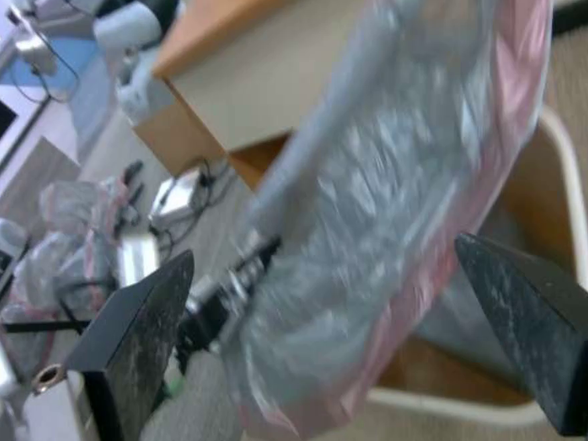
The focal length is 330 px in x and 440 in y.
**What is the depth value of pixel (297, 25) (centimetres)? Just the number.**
38.8

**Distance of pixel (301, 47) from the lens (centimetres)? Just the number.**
40.9

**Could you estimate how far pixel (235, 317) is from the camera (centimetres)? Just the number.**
27.2

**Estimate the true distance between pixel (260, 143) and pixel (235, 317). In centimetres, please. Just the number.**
43.8

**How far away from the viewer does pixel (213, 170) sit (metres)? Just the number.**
1.217

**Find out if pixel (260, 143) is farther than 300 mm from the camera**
Yes

